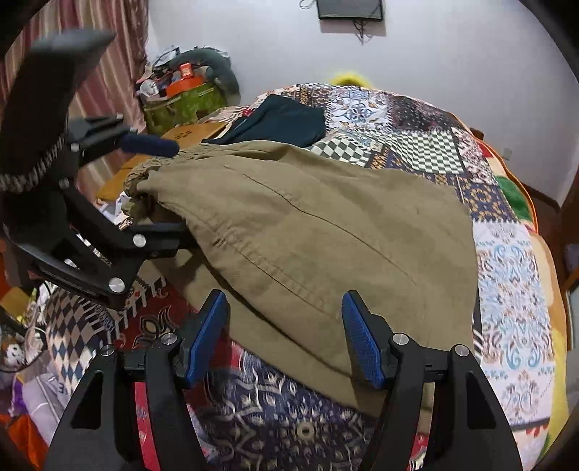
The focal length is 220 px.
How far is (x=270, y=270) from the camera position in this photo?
4.84 inches

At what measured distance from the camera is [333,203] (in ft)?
0.568

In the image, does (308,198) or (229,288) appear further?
(308,198)

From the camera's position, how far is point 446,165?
35.3 cm

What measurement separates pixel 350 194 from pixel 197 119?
152.3 cm

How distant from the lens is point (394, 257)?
6.22 inches

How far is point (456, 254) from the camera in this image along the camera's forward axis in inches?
6.84

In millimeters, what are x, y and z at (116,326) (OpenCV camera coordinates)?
(-110, 57, 109)

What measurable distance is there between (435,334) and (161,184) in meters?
0.226

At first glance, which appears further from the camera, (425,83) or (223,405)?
(425,83)

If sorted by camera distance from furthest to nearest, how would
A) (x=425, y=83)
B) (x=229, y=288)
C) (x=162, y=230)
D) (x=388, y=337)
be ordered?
1. (x=425, y=83)
2. (x=229, y=288)
3. (x=162, y=230)
4. (x=388, y=337)

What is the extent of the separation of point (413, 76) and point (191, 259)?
1.569 meters

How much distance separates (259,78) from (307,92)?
0.995 meters

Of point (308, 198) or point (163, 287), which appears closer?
point (163, 287)

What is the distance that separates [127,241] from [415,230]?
22.6 centimetres

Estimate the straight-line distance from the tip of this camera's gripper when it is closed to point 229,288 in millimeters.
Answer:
34

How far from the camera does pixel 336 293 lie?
12.2cm

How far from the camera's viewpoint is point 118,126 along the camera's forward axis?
0.128m

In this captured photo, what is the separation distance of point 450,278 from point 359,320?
0.135 meters

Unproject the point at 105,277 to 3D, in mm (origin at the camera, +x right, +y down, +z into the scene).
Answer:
(-74, 16, 71)

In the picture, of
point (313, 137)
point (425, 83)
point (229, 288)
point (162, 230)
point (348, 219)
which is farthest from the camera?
point (425, 83)

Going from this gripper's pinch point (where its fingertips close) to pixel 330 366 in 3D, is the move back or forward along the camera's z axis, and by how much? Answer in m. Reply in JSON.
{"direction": "back", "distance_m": 0.025}

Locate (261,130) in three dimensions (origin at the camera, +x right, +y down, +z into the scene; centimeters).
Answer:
(-5.1, -26.1, 48.4)

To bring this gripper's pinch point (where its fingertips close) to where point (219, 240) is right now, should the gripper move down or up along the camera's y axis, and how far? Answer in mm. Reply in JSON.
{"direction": "up", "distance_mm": 36}

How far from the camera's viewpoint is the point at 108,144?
0.117 metres

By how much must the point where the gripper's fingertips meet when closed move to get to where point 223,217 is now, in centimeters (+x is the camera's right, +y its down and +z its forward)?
(-3.7, -5.0, 0.3)

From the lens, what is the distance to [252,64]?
125.5cm
